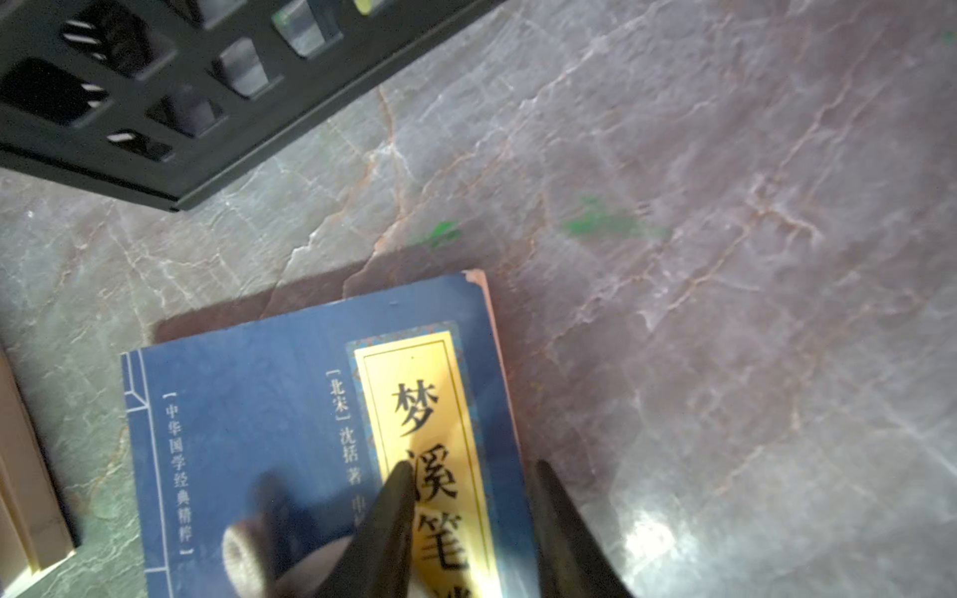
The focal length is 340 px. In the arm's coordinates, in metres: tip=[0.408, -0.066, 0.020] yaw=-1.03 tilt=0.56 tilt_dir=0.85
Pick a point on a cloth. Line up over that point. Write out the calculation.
Cloth: at (243, 559)
Spot straight below the gripper: (474, 487)
Offset right in the image ≈ -0.062 m
Offset up in the image ≈ -0.018 m
Image right, in the arm's axes = (cos(yaw), sin(yaw)) = (cos(-1.03), sin(-1.03)) = (0.515, -0.857)
Image up, in the arm's axes = (-sin(yaw), cos(yaw)) = (0.857, 0.515)
Move = offset right × image right + offset up × image up = -0.062 × (0.515, -0.857) + (-0.018) × (0.857, 0.515) = (-0.047, 0.044) m
Target = tip + move = (0.408, -0.066) + (-0.047, 0.044) = (0.361, -0.022) m
Distance to move = √((-0.047)² + 0.044²) = 0.064 m
Lined up before the move (within 0.02 m)? 0.064 ≥ 0.02, so no
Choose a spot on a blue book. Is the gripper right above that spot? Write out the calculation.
Blue book: at (248, 414)
Spot straight below the gripper: (474, 487)
Offset right in the image ≈ -0.074 m
Offset up in the image ≈ 0.015 m
Image right, in the arm's axes = (cos(yaw), sin(yaw)) = (cos(-1.03), sin(-1.03)) = (0.515, -0.857)
Image up, in the arm's axes = (-sin(yaw), cos(yaw)) = (0.857, 0.515)
Move = offset right × image right + offset up × image up = -0.074 × (0.515, -0.857) + 0.015 × (0.857, 0.515) = (-0.025, 0.071) m
Target = tip + move = (0.408, -0.066) + (-0.025, 0.071) = (0.383, 0.005) m
Distance to move = √((-0.025)² + 0.071²) = 0.075 m
Lined up (within 0.02 m)? 0.075 ≥ 0.02, so no
